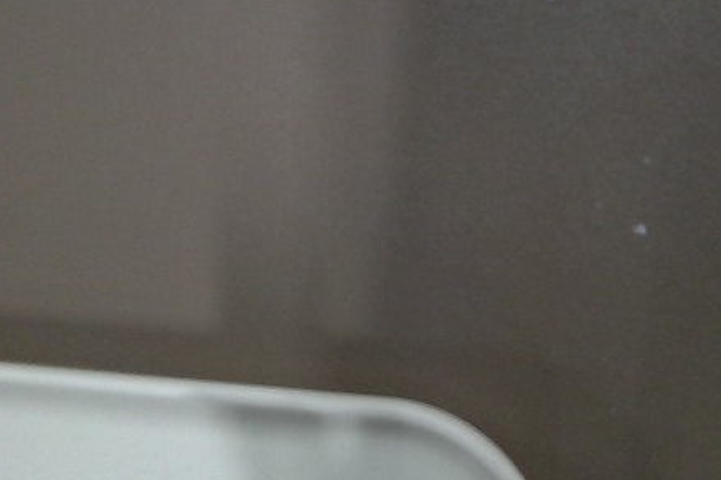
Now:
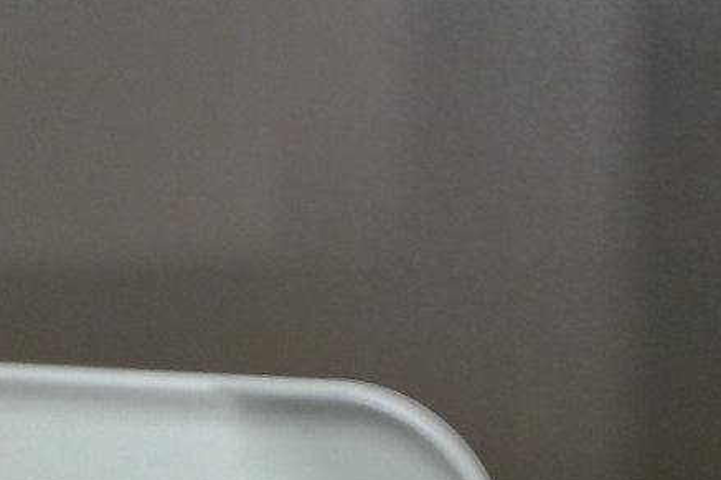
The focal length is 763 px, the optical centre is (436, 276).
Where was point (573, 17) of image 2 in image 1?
out of view
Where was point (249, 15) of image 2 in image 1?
out of view
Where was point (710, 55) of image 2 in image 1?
out of view
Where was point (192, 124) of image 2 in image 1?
out of view
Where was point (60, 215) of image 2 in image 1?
out of view
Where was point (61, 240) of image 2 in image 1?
out of view
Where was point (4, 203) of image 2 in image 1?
out of view
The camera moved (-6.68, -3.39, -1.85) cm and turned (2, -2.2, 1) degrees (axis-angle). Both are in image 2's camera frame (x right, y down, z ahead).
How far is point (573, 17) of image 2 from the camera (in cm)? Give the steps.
In image 1: out of view, so can't triangulate
Depth by eye ~ 18.3 cm
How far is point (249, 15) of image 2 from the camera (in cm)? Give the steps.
In image 1: out of view, so can't triangulate
Depth by eye ~ 20.1 cm
